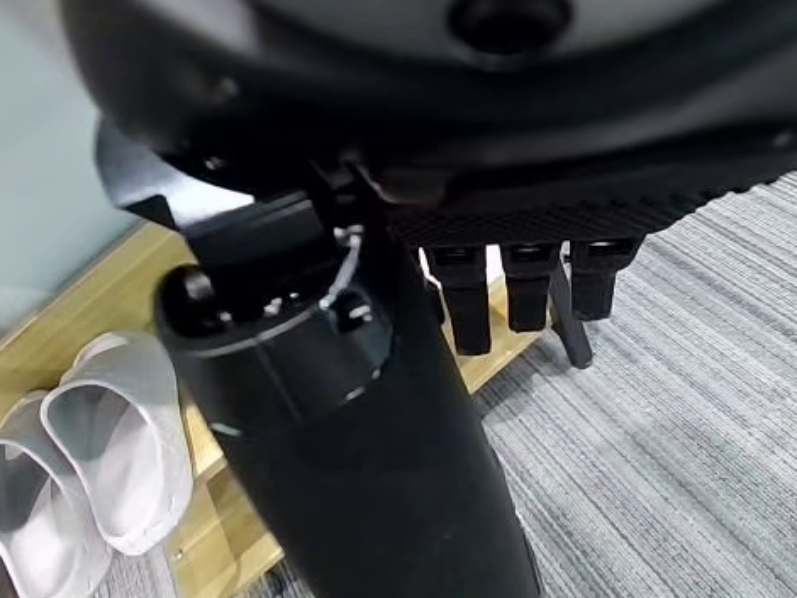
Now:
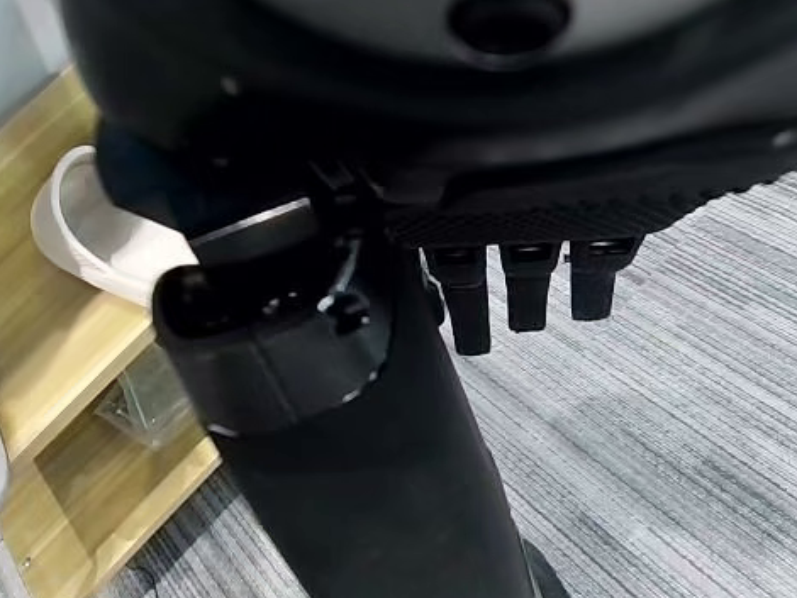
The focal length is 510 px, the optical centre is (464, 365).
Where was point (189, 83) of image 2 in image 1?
on the gripper
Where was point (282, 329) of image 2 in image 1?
on the gripper
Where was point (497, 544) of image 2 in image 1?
on the gripper
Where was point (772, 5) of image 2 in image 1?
on the gripper
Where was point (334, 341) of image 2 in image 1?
on the gripper
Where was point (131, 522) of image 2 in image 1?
hidden
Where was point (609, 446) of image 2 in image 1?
[777, 542]
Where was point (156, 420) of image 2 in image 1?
hidden
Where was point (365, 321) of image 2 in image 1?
on the gripper
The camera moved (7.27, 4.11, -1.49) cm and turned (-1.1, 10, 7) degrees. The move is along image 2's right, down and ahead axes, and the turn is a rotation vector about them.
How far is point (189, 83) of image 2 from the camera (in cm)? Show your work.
Same point in image 1: it moves with the camera, so can't triangulate
Estimated depth ≈ 4.4 cm
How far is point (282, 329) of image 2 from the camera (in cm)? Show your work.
Same point in image 1: it moves with the camera, so can't triangulate
Estimated depth ≈ 4.9 cm
